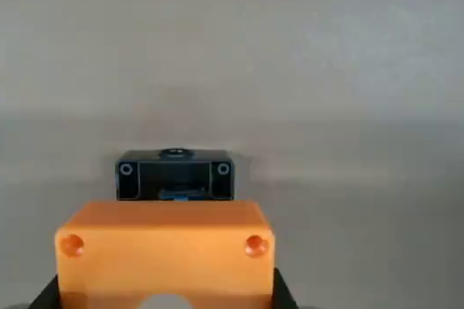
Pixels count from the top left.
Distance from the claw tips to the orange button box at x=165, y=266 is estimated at 0.041 m.
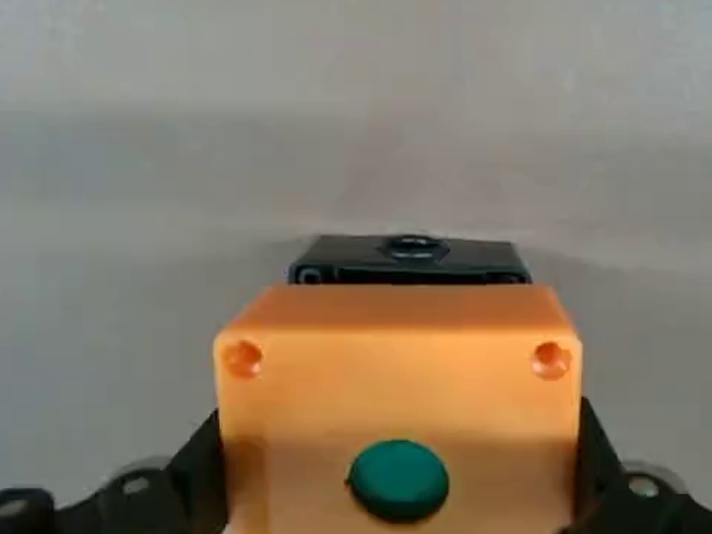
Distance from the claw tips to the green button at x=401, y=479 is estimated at 0.036 m.
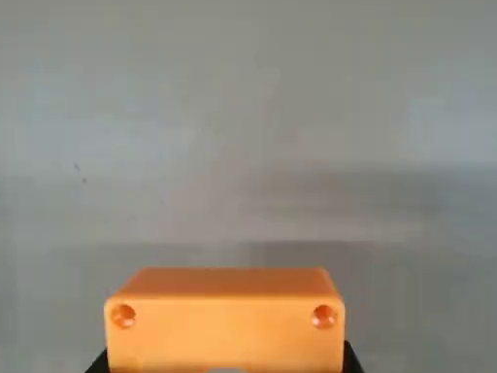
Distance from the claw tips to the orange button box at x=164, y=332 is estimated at 0.046 m.
